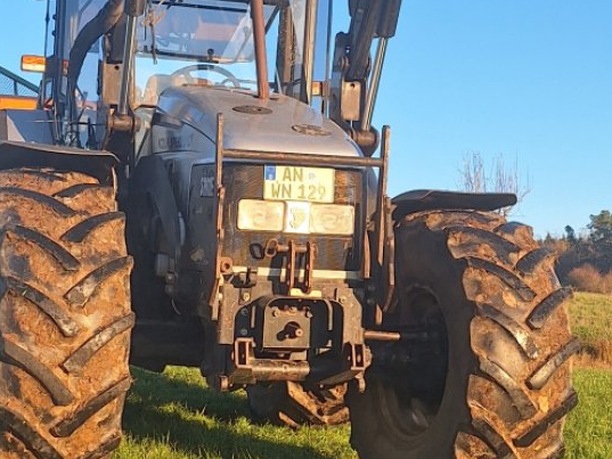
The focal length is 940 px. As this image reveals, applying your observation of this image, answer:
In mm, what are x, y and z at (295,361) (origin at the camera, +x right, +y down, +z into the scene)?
(-51, 658, 4689)

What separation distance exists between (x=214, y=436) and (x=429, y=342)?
192 centimetres

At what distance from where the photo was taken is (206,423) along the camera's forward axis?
684 centimetres

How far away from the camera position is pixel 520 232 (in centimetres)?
506

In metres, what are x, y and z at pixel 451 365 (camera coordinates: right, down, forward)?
(0.73, 0.68, 4.69)

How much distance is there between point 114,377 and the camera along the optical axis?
4.17 m

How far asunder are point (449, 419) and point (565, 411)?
560 millimetres

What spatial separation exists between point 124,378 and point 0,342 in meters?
0.55

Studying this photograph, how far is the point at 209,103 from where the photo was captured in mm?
5305

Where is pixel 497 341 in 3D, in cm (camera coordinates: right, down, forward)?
(91, 53, 448)

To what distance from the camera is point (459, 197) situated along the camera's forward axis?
5.41 m

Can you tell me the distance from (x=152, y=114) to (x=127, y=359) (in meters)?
2.14

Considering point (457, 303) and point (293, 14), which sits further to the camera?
point (293, 14)

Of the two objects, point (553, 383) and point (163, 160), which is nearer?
point (553, 383)

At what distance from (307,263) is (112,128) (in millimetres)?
1600

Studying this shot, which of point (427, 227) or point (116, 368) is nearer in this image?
point (116, 368)

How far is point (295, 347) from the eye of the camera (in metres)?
4.66

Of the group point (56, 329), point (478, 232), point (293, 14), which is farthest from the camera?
point (293, 14)

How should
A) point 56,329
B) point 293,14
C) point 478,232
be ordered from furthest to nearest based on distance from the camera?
point 293,14 → point 478,232 → point 56,329

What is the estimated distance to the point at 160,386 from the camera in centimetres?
852

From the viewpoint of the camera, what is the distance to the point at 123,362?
13.8ft

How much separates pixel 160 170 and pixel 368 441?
196 cm

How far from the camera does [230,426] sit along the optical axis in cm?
676
